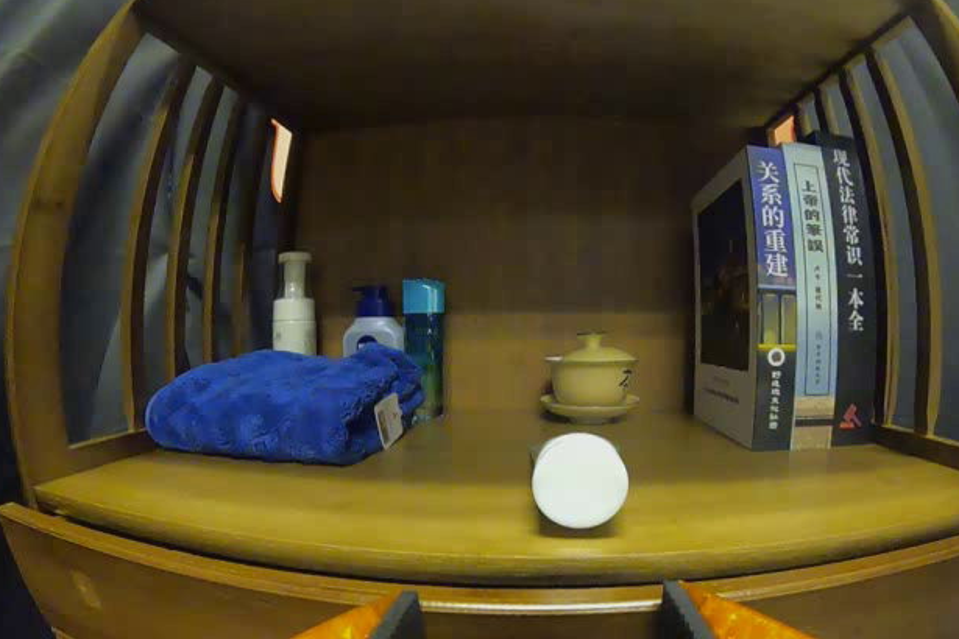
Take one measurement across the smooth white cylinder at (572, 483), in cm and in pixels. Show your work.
Actual size ≈ 3.8 cm
Edge pixels: (530, 483), (629, 483)
Size in pixels = 629 - 530 = 99 px
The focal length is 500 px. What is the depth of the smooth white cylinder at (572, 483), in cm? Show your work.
Distance = focal length · actual size / size in pixels = 500 · 3.8 / 99 = 19.2 cm
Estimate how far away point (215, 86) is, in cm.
29.8
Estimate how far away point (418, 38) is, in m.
0.317
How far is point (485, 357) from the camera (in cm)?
53.4
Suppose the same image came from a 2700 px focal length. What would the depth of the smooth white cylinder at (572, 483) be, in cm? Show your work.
Distance = focal length · actual size / size in pixels = 2700 · 3.8 / 99 = 103.6 cm
